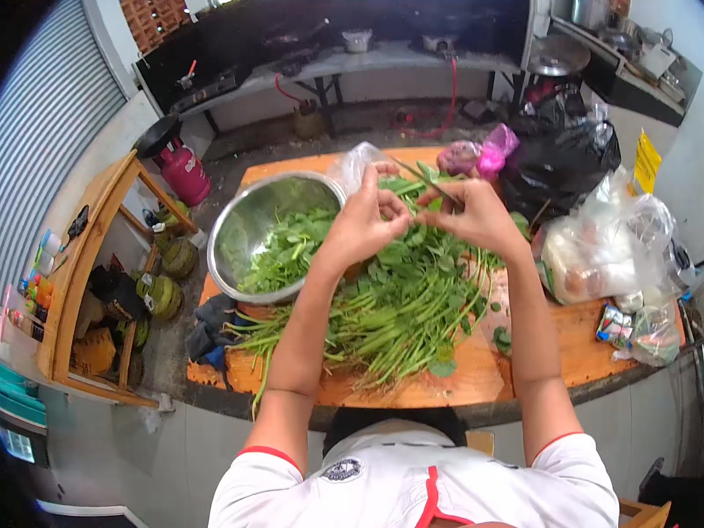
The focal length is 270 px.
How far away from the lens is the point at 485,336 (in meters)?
0.392

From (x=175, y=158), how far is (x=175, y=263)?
79.8 cm

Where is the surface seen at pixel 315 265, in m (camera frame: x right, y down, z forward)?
(-0.040, 0.001, 0.297)

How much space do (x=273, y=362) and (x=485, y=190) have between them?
0.334m

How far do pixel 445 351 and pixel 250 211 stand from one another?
0.469 m

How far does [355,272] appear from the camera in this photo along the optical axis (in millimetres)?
504

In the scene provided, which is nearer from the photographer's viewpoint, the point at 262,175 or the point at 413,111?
the point at 262,175

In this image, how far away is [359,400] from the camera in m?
0.386

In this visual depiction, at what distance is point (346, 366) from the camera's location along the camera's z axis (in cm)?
38.0

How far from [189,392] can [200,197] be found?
4.506ft

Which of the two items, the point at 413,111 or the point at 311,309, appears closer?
the point at 311,309

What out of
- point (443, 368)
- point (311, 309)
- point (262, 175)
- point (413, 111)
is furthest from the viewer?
point (413, 111)

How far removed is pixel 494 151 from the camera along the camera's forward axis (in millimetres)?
464

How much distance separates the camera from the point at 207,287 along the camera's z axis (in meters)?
0.531

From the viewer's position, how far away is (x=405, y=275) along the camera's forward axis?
414 millimetres

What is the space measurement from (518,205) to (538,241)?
0.293ft

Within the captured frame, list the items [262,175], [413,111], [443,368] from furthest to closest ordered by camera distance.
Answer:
[413,111]
[262,175]
[443,368]

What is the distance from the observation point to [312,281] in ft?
0.976

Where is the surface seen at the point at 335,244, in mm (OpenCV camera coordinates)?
(-18, -21, 291)

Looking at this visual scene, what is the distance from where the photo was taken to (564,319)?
0.374 metres

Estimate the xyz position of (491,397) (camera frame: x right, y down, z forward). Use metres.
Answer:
(0.214, 0.211, 0.345)

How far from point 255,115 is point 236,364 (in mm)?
2185
